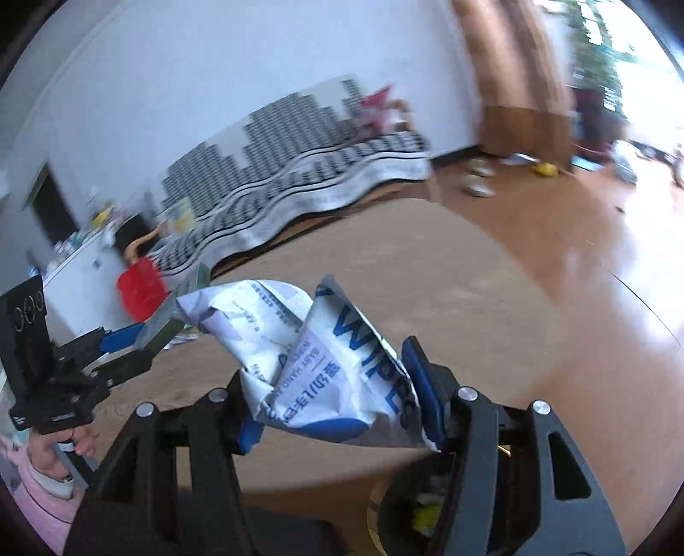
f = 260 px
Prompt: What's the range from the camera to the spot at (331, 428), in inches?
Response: 2.9

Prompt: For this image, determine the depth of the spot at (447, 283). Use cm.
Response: 33.8

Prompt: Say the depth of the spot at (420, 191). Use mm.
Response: 1227

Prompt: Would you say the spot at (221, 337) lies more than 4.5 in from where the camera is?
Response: No.

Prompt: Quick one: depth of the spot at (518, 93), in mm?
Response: 1171

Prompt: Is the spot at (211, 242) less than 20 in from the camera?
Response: No.

